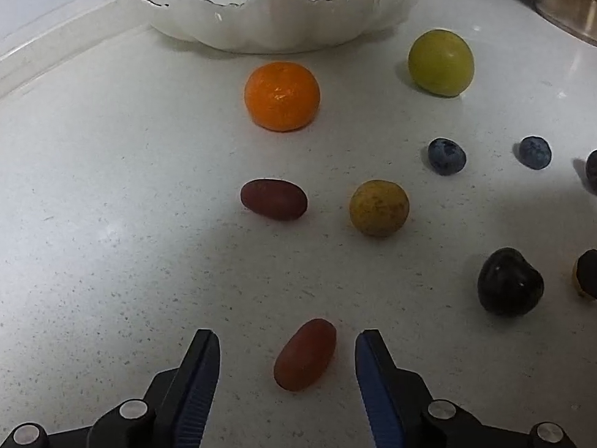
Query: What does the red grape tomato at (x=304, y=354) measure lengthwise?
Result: approx. 3.0 cm
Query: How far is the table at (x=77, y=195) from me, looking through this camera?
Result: approx. 20.6 cm
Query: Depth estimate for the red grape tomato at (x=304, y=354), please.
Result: approx. 13.0 cm
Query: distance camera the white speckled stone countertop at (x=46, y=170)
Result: approx. 22.4 cm
